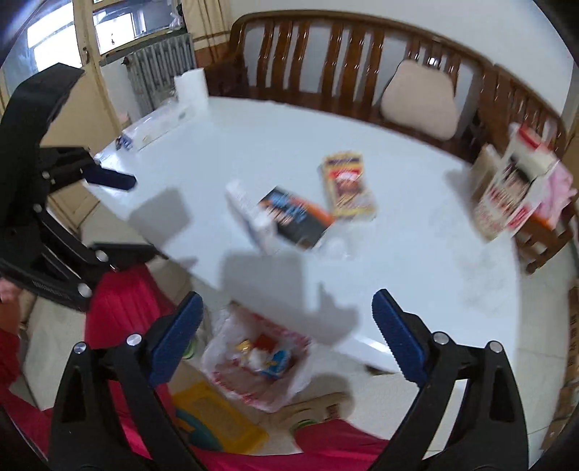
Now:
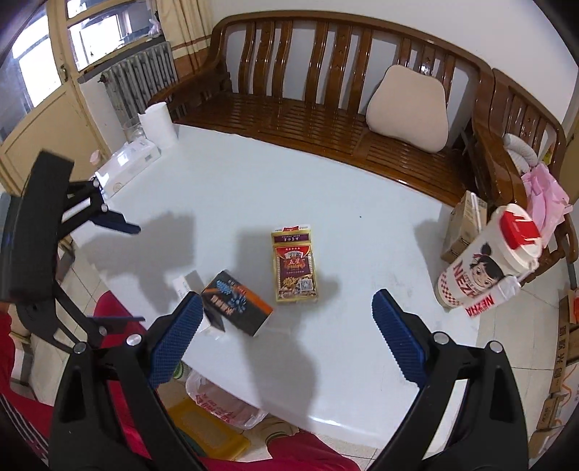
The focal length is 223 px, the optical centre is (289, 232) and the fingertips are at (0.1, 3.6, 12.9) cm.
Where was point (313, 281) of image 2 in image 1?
[369, 198]
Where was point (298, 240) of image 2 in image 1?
[350, 163]
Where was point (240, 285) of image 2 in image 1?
[297, 197]
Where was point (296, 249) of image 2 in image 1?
[348, 171]
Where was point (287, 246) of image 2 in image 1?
[340, 169]
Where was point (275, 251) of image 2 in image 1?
[327, 174]
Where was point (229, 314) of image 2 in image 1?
[286, 224]
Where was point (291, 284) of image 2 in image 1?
[347, 200]
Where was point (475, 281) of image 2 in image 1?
[510, 193]
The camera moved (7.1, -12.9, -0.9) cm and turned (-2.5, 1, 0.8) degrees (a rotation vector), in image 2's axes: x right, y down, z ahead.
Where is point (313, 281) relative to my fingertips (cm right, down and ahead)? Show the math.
Same point in image 1: (369, 198)
Lens distortion: small
With the camera's turn undone = (369, 198) rotated by (2.5, -1, -0.8) degrees = (365, 187)
Parallax in y = 187 − 281 = -94 px
Pixels from centre = 187 − 232 = -45 px
Depth = (focal length × move down − pixels from centre × move ahead) ÷ parallax = (223 × (-12.9) − (-45) × (-0.9)) ÷ (-94) = (-2876.7 − 40.5) ÷ (-94) = -2917.2 ÷ (-94) = 31.0 cm
Right of the camera ≈ 3.5 cm
Down from the camera ≈ 7.0 cm
Offset = (right, down, depth) − fingertips = (3.5, 7.0, 31.0) − (0.1, 3.6, 12.9) = (3.4, 3.4, 18.1) cm
If I closed now, would that point be between the fingertips? no
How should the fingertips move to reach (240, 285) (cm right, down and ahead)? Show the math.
Same point in image 1: (297, 197)
Lens distortion: small
With the camera's turn undone = (297, 197) rotated by (2.5, -1, -0.8) degrees = (293, 187)
Parallax in y = 187 − 285 = -98 px
Pixels from centre = 187 − 232 = -45 px
Depth = (focal length × move down − pixels from centre × move ahead) ÷ parallax = (223 × (-12.9) − (-45) × (-0.9)) ÷ (-98) = (-2876.7 − 40.5) ÷ (-98) = -2917.2 ÷ (-98) = 29.8 cm
Right of the camera ≈ -6.8 cm
Down from the camera ≈ 7.3 cm
Offset = (right, down, depth) − fingertips = (-6.8, 7.3, 29.8) − (0.1, 3.6, 12.9) = (-6.9, 3.7, 16.9) cm
If I closed now, would that point be between the fingertips? no
